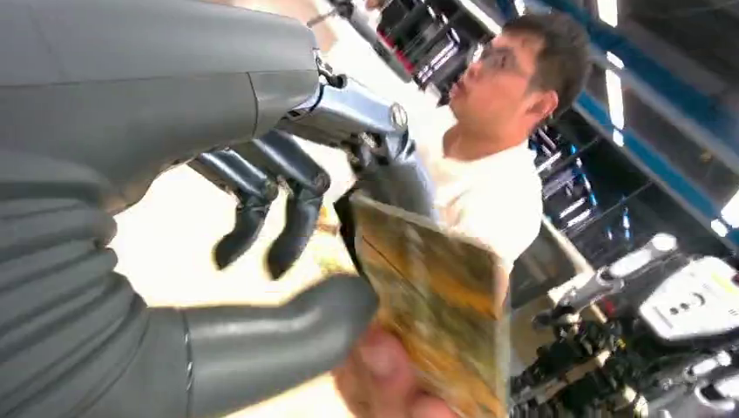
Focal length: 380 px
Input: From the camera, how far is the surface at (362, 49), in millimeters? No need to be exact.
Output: 463
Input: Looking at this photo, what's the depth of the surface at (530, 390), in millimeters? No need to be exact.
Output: 1933
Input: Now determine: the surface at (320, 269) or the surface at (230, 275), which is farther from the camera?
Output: surface at (320, 269)
